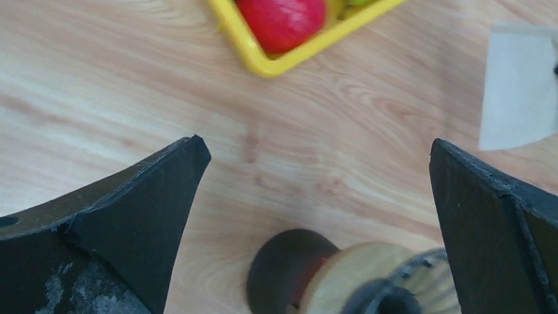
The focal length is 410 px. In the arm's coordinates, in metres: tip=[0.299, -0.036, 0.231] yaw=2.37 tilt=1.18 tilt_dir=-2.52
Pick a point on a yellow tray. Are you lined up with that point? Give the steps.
Yellow tray: pixel (269, 66)
Spot straight below the gripper: (208, 177)
Offset right in the image ≈ 0.031 m
Offset up in the image ≈ 0.084 m
Image right, in the arm's axes = (cos(yaw), sin(yaw)) = (cos(2.37), sin(2.37)) = (-0.717, 0.697)
Image up, in the arm's axes = (-sin(yaw), cos(yaw)) = (-0.697, -0.717)
Move = offset right × image right + offset up × image up = 0.031 × (-0.717, 0.697) + 0.084 × (-0.697, -0.717) = (-0.081, -0.039) m
Goal = tip + move = (0.299, -0.036) + (-0.081, -0.039) = (0.218, -0.075) m
Distance to move = √((-0.081)² + (-0.039)²) = 0.090 m
Lined up (within 0.02 m)? 0.090 ≥ 0.02, so no
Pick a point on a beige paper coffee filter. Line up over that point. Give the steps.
Beige paper coffee filter: pixel (534, 106)
Spot straight below the gripper: (208, 177)
Offset right in the image ≈ 0.265 m
Offset up in the image ≈ 0.066 m
Image right, in the arm's axes = (cos(yaw), sin(yaw)) = (cos(2.37), sin(2.37)) = (-0.717, 0.697)
Image up, in the arm's axes = (-sin(yaw), cos(yaw)) = (-0.697, -0.717)
Move = offset right × image right + offset up × image up = 0.265 × (-0.717, 0.697) + 0.066 × (-0.697, -0.717) = (-0.236, 0.137) m
Goal = tip + move = (0.299, -0.036) + (-0.236, 0.137) = (0.063, 0.101) m
Distance to move = √((-0.236)² + 0.137²) = 0.273 m
Already lined up (within 0.02 m)? 0.273 ≥ 0.02, so no
